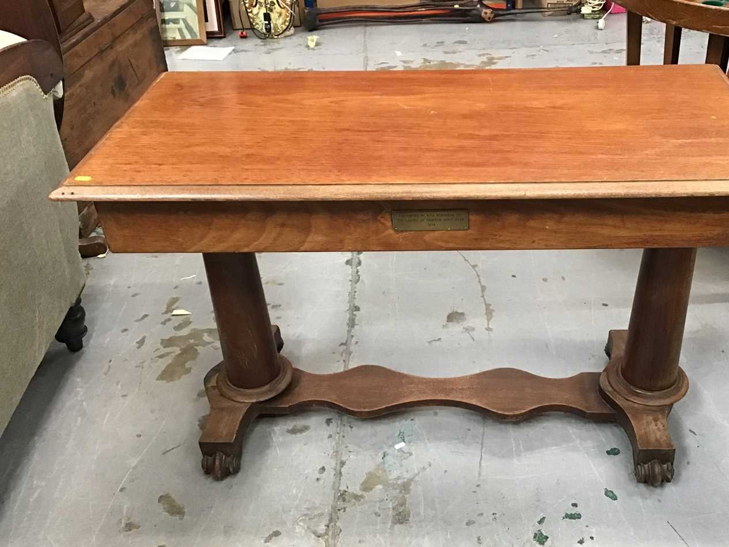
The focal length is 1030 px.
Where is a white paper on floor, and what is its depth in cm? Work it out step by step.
Pixel: (205, 53)
Endpoints: (177, 56), (233, 49)
Size in the image = √((233 - 177)² + (56 - 49)²) = 56 px
True size ≈ 22.6 cm
Depth = focal length · true size / size in the image = 1030 · 22.6 / 56 = 415.7 cm
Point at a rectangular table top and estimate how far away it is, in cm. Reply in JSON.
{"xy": [440, 137], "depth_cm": 162.4}
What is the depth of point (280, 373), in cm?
204.9
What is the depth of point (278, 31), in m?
4.310
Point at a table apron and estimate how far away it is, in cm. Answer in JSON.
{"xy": [382, 232], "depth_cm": 154.9}
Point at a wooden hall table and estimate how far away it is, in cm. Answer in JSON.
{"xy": [440, 205], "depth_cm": 152.0}
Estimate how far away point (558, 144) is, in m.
1.593
